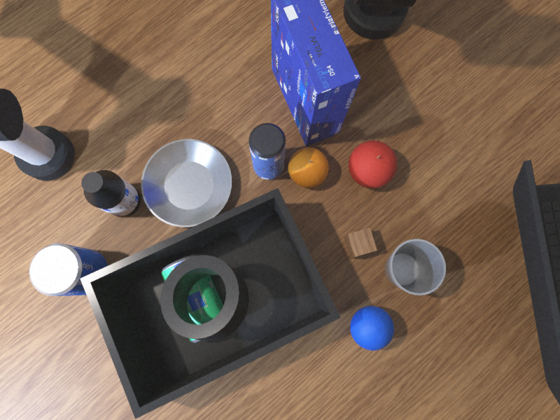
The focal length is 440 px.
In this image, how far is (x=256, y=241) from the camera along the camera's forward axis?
2.423 ft

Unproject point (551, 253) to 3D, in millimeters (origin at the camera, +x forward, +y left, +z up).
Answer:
(730, -445, -72)

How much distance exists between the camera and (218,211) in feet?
2.376

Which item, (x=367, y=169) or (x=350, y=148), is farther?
(x=350, y=148)

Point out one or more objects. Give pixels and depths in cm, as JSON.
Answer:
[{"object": "can", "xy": [64, 269], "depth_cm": 62.2}, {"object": "plate", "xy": [186, 183], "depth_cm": 75.4}, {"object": "cup", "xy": [416, 267], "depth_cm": 73.3}]

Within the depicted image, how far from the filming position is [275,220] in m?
0.745

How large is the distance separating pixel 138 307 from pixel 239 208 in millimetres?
249

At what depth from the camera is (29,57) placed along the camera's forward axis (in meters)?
0.795

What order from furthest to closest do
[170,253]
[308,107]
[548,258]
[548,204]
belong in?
[548,204] > [170,253] > [308,107] > [548,258]

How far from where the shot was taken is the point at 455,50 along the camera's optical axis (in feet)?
2.644

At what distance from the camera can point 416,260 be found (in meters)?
0.731

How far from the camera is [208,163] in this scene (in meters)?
0.756

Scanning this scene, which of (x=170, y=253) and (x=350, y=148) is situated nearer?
(x=170, y=253)

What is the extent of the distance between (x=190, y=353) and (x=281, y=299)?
0.549 ft

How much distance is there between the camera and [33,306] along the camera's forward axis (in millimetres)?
719

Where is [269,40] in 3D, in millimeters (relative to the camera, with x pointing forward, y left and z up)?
(806, 18, 308)

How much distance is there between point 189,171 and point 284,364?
354mm

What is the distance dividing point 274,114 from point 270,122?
0.053 feet
